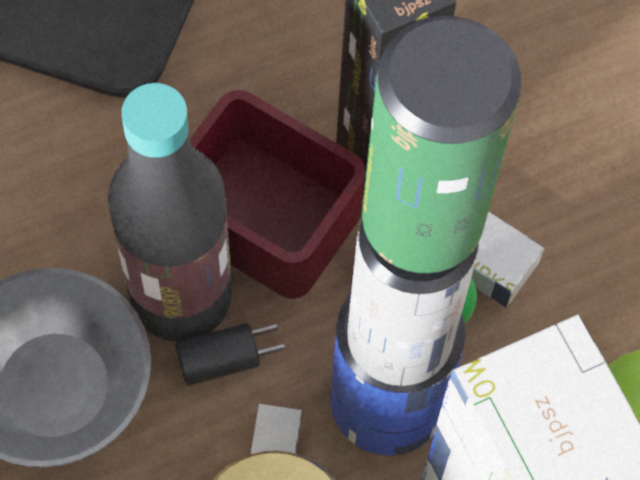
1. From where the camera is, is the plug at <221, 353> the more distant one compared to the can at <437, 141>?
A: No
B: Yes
B
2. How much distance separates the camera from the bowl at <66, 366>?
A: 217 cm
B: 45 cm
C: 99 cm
C
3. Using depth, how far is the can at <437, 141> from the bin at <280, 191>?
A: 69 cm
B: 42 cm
B
